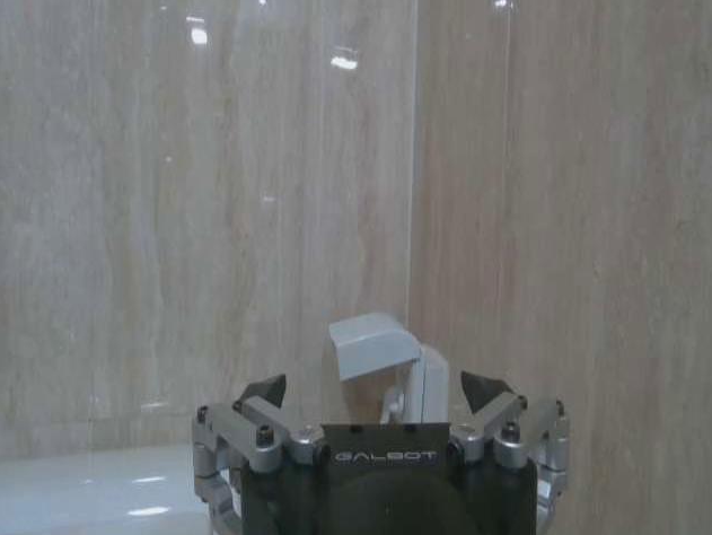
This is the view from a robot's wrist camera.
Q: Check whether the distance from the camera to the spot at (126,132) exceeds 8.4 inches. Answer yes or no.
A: Yes.
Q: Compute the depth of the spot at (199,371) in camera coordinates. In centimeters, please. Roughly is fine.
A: That's 48 centimeters.
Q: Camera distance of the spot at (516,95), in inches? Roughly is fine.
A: Around 15 inches.
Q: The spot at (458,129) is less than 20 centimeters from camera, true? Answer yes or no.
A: No.
